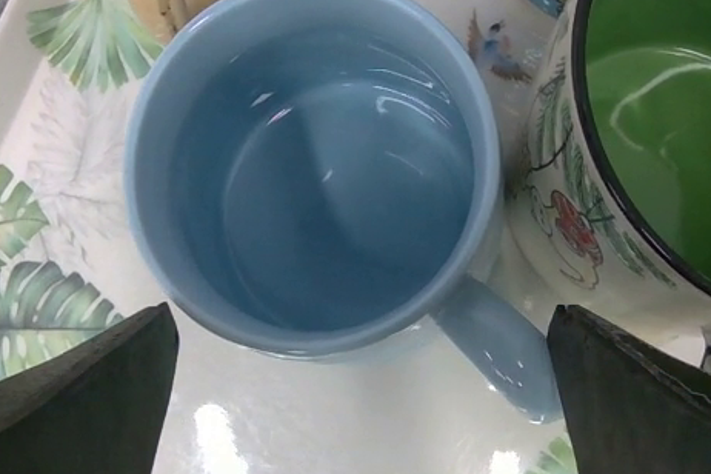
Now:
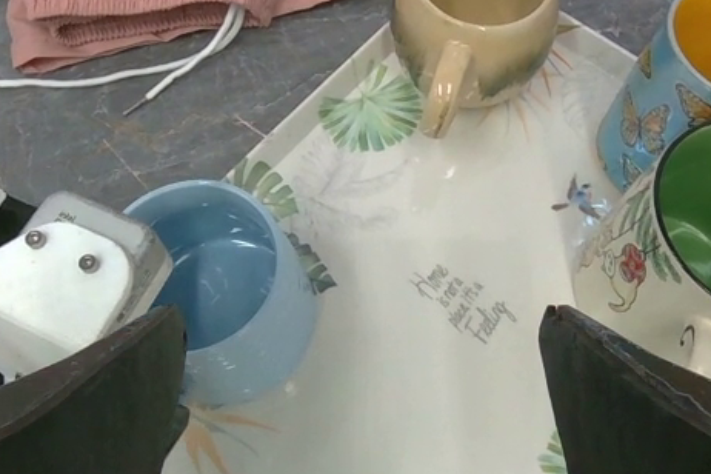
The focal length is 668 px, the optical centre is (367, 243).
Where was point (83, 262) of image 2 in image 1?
out of view
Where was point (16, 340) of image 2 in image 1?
out of view
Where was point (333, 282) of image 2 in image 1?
hidden
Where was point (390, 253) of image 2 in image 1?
hidden
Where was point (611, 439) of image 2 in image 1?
on the gripper
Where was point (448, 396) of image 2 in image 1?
[346, 461]
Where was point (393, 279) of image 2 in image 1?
hidden
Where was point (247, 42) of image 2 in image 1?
out of view
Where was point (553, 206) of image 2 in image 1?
hidden
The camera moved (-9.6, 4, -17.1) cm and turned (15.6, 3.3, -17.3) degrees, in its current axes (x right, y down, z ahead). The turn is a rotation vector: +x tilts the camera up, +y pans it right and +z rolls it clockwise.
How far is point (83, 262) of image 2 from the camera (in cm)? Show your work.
Same point in image 1: out of view, so can't triangulate
Estimated depth ≈ 19.8 cm
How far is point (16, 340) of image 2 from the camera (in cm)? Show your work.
Same point in image 1: out of view, so can't triangulate
Estimated depth ≈ 19.8 cm
